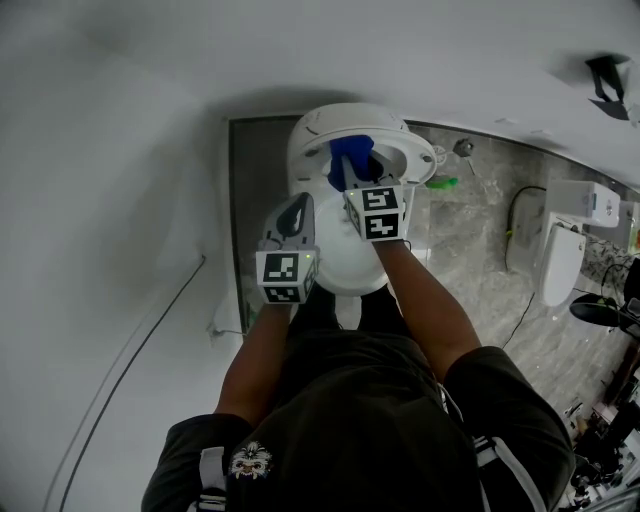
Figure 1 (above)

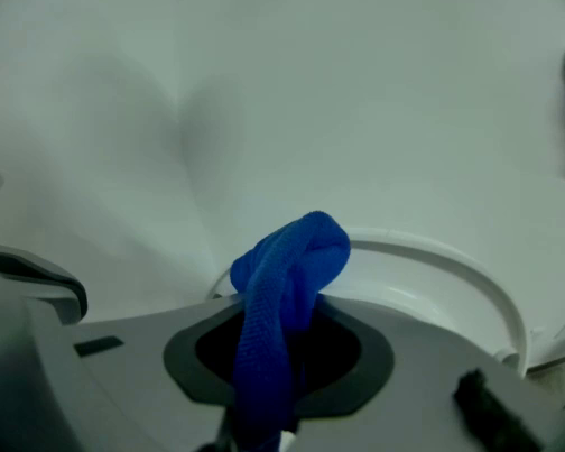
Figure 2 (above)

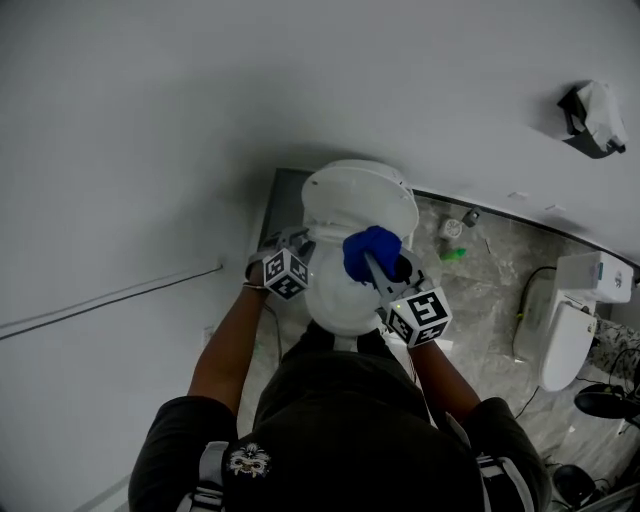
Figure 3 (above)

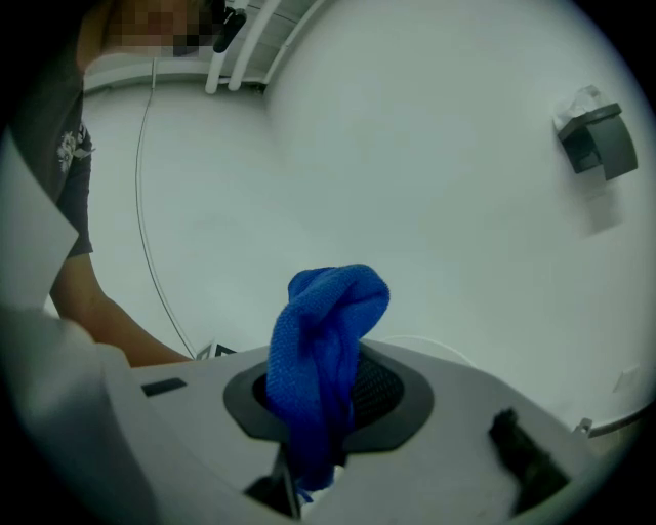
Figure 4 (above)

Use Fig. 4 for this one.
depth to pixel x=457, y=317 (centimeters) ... 38
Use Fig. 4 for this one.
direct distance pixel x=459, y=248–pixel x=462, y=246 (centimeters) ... 1
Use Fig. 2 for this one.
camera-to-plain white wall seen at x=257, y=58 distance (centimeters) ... 29
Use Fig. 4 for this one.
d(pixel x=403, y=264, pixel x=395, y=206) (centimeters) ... 20
